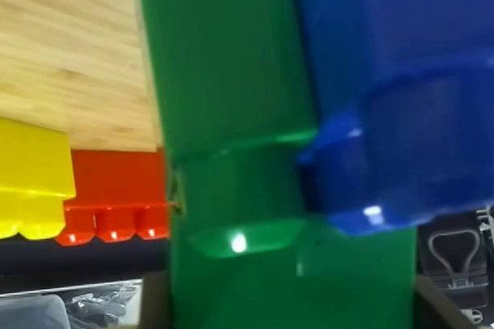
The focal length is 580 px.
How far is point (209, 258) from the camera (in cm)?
14.3
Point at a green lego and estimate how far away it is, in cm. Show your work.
Position in the image: (217, 11)
Edges: (161, 121), (312, 98)
Span in the image = √((312 - 161)² + (121 - 98)²) = 153 px
Physical span ≈ 3.2 cm
Depth = focal length · physical span / span in the image = 580 · 3.2 / 153 = 12.1 cm
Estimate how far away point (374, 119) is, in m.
0.10
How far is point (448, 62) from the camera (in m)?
0.10
